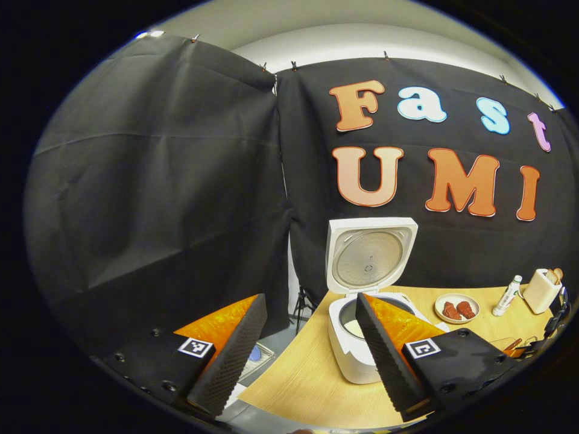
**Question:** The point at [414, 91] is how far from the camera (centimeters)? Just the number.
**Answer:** 56.0

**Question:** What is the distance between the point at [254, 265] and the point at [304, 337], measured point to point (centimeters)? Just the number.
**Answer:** 44.4

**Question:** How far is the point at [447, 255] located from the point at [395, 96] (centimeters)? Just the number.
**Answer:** 87.1

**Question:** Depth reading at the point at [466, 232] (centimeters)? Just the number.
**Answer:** 56.7

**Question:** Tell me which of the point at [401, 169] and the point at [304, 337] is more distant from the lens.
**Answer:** point at [401, 169]

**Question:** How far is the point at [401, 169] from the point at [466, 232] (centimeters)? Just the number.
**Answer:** 44.5

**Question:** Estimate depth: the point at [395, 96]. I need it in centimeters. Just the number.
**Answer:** 61.8

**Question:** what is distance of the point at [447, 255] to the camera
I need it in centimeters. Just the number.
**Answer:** 63.1

